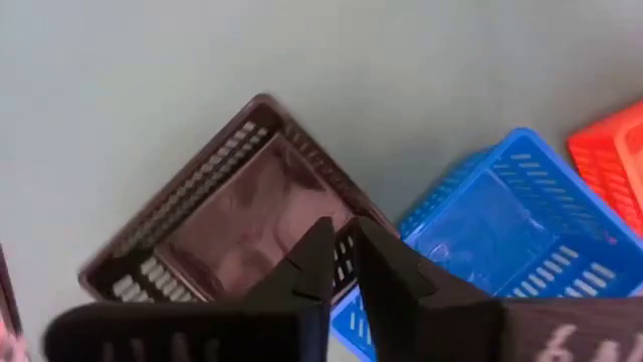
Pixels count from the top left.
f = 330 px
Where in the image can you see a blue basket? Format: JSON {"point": [502, 231]}
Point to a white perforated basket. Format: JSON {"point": null}
